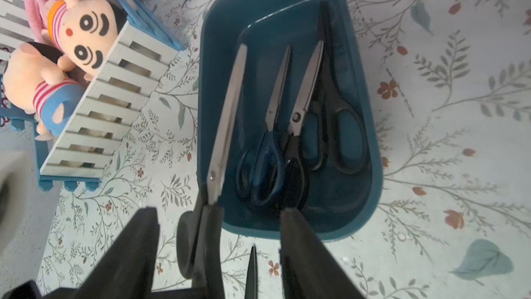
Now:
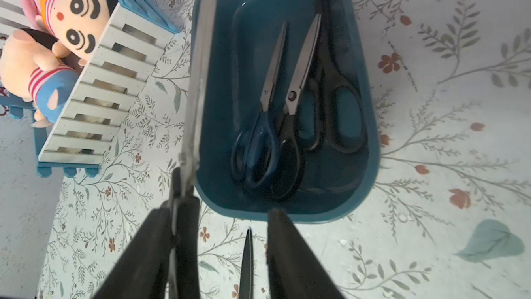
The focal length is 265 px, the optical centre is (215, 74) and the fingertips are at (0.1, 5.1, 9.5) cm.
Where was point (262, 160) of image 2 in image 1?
[267, 179]
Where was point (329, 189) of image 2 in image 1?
[331, 208]
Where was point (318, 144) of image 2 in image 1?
[321, 165]
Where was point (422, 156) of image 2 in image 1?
[419, 179]
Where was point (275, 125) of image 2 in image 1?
[280, 145]
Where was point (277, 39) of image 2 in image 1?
[281, 62]
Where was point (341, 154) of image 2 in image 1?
[344, 175]
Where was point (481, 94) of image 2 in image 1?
[471, 122]
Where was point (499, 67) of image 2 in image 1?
[487, 98]
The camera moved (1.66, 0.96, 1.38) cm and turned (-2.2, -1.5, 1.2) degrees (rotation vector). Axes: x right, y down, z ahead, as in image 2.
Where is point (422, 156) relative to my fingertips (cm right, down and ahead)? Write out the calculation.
In image 1: (419, 179)
Lens distortion: small
Corrected for the turn = (419, 179) rotated by (2.2, 1.5, -1.2) degrees = (429, 165)
Disparity in y = 165 − 156 = 9 px, too small to triangulate
Estimated depth ≈ 19.8 cm
Right of the camera ≈ 15.5 cm
Down from the camera ≈ 5.8 cm
From the fingertips = (right, down, depth) − fingertips = (15.5, 5.8, 19.8) − (0.1, 5.1, 9.5) = (15.4, 0.7, 10.3) cm
Between the fingers? no
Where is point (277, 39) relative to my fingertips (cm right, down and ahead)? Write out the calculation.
In image 1: (281, 62)
Lens distortion: small, but non-square pixels can throw off triangulation
Estimated depth ≈ 31.2 cm
Right of the camera ≈ 7.2 cm
Down from the camera ≈ -3.8 cm
From the fingertips = (right, down, depth) − fingertips = (7.2, -3.8, 31.2) − (0.1, 5.1, 9.5) = (7.1, -8.9, 21.7) cm
Between the fingers? no
